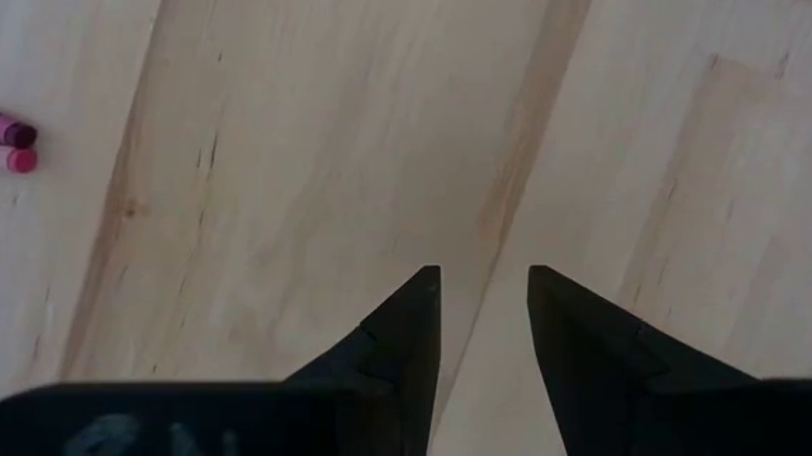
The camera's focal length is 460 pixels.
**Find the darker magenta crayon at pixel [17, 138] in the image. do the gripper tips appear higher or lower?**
lower

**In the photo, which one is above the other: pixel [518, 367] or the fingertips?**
the fingertips

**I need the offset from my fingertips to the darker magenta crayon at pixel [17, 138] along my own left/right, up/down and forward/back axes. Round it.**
left 15 centimetres, up 2 centimetres, forward 5 centimetres

